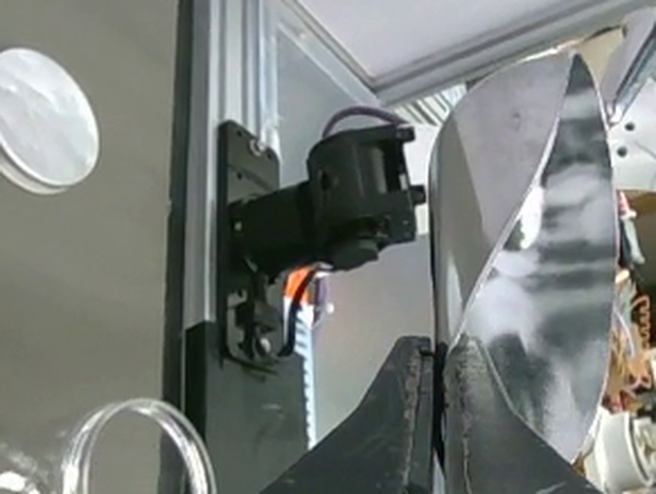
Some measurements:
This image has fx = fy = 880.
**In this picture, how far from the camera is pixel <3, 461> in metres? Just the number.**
0.453

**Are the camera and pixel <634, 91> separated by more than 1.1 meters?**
nope

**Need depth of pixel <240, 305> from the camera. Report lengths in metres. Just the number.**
0.646

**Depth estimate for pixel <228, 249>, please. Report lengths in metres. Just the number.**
0.658

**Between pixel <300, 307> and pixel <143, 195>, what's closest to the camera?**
pixel <143, 195>

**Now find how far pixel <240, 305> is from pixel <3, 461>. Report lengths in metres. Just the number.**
0.224

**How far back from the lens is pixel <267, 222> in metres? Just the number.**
0.651

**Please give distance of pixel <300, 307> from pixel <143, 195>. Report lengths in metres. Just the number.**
0.170

